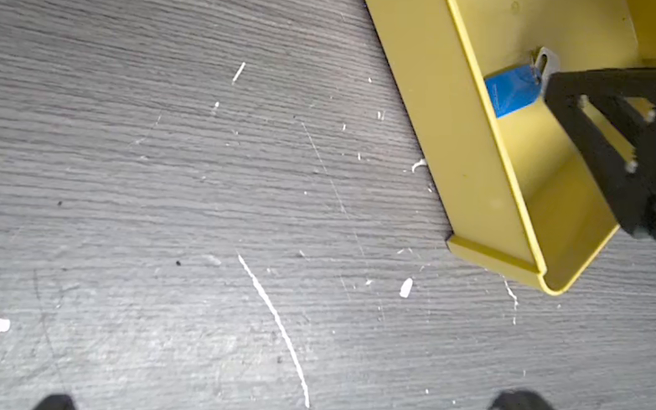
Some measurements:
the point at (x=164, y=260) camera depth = 23.1 centimetres
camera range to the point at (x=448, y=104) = 25.6 centimetres
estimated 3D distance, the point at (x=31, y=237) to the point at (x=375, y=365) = 17.6 centimetres
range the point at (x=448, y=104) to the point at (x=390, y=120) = 3.6 centimetres
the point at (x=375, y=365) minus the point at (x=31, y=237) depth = 9.9 centimetres
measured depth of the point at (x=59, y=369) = 21.6 centimetres
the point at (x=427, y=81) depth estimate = 25.8 centimetres
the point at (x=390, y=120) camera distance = 28.4 centimetres
